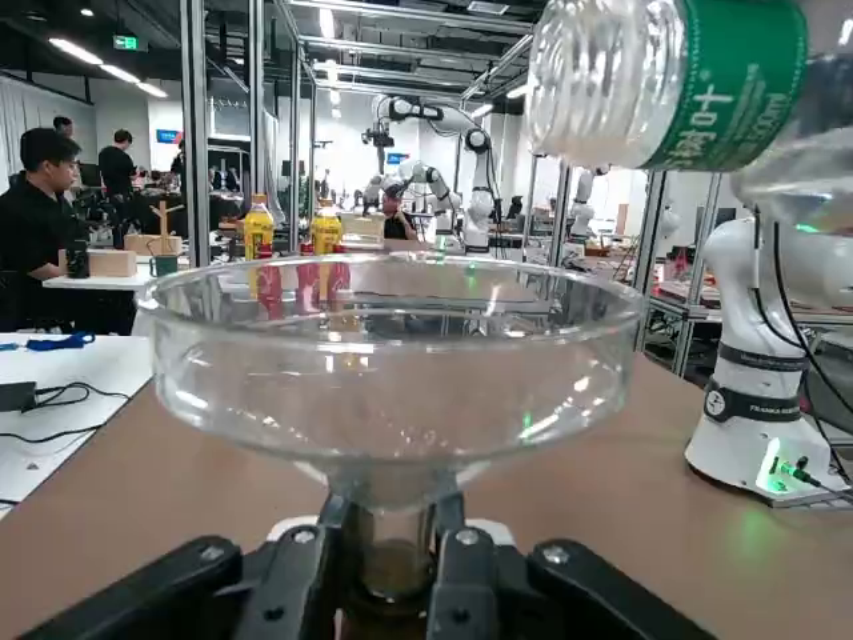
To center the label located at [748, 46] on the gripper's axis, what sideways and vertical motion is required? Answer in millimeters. 119 mm to the right / 145 mm up
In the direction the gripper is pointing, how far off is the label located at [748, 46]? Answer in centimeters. 4.4 cm
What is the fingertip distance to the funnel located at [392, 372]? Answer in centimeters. 7.8 cm
